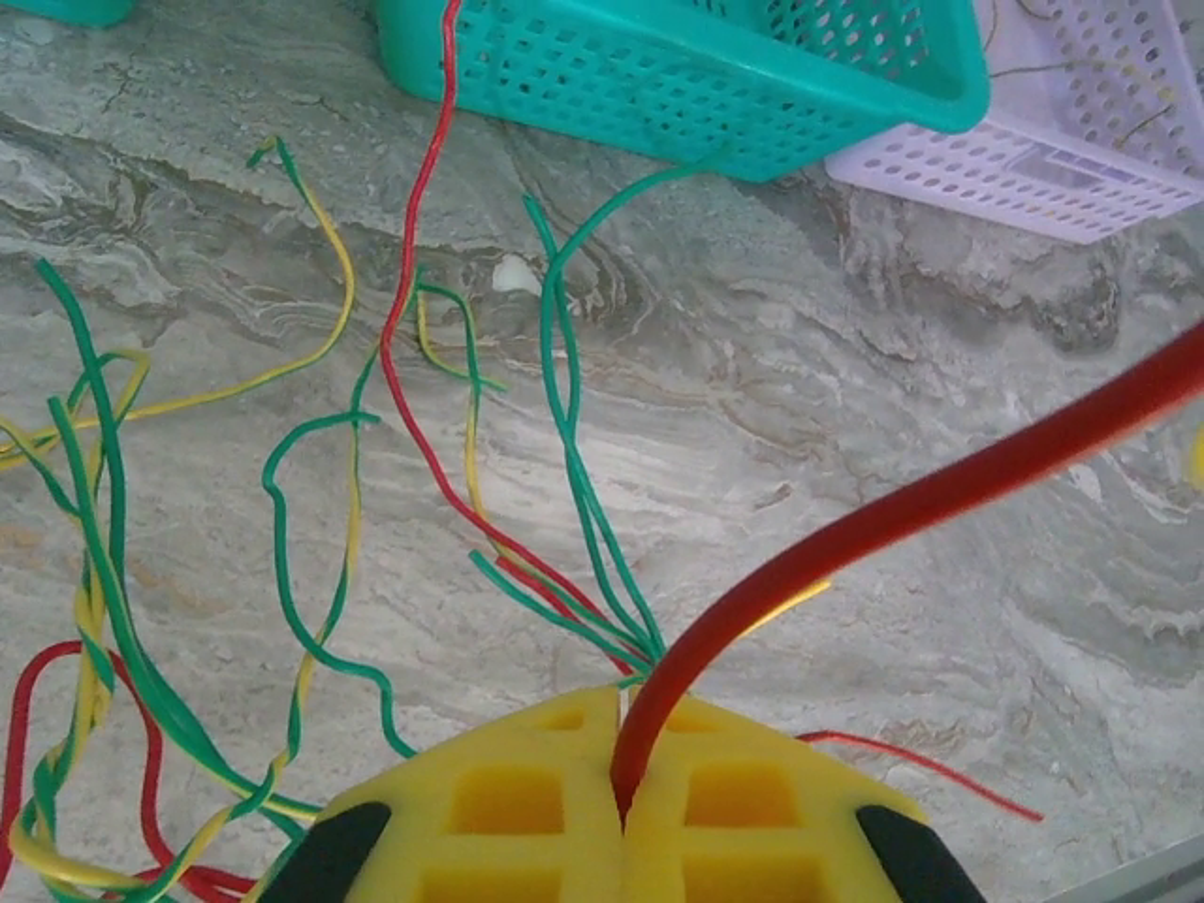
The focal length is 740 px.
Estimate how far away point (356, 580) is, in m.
0.247
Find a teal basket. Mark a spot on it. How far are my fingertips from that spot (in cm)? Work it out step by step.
Where the fingertips would meet: at (621, 730), depth ≈ 9.3 cm
Teal basket: at (636, 85), depth ≈ 27.9 cm
Forward = object depth - fingertip depth = 27.9 - 9.3 = 18.6 cm
Right of the fingertips ≈ 0.8 cm
Down from the fingertips ≈ -17.5 cm
Total distance = sqrt(forward^2 + right^2 + down^2) = sqrt(18.6^2 + 0.8^2 + (-17.5)^2) = 25.6 cm
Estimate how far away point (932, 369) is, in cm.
40.4
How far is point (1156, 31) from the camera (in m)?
0.473
